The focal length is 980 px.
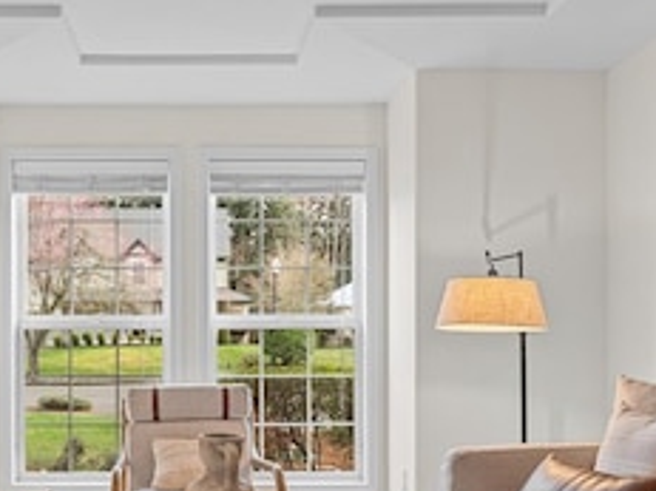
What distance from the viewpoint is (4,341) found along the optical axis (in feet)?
17.3

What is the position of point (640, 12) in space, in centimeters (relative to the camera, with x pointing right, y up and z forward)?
(122, 91, 429)

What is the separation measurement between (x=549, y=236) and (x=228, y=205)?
5.75ft

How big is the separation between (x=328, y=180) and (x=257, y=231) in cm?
49

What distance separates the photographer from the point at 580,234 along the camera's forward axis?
5.03m

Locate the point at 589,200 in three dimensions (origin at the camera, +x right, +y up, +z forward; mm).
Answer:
(1246, 199, 5062)

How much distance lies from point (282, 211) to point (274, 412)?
1.15 m

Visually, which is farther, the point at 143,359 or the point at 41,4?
the point at 143,359

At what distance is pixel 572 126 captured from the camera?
5103 millimetres

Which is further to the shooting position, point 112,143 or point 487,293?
point 112,143

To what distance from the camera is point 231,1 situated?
4.05m

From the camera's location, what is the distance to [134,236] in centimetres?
553

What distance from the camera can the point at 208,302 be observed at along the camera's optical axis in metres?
5.50

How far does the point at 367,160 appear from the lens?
564 centimetres

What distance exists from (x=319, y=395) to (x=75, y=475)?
57.8 inches

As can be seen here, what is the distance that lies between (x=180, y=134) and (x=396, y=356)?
67.8 inches

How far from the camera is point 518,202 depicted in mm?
4995

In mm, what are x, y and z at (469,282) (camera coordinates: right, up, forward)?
(588, -170, 4307)

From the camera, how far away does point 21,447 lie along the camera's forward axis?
5.28 metres

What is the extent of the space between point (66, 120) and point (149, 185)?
1.92ft
